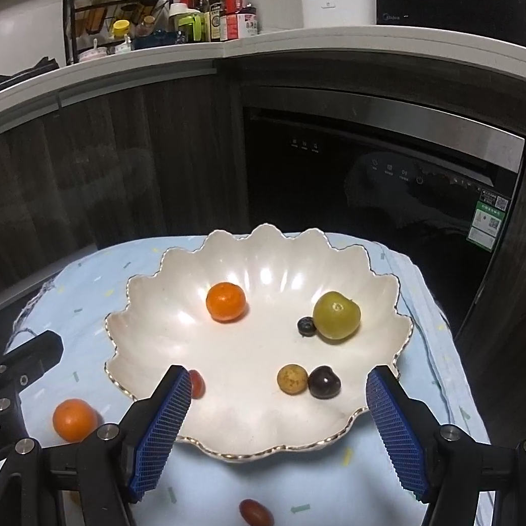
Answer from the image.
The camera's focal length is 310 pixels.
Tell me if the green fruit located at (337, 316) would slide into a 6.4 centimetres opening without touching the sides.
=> Yes.
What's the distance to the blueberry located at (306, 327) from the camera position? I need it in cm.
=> 32.2 centimetres.
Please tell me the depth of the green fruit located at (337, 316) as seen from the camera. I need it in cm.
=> 29.5 centimetres.
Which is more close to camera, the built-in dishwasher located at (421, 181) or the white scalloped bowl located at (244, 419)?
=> The white scalloped bowl.
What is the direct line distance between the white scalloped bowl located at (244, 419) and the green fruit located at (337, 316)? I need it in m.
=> 0.129 metres.
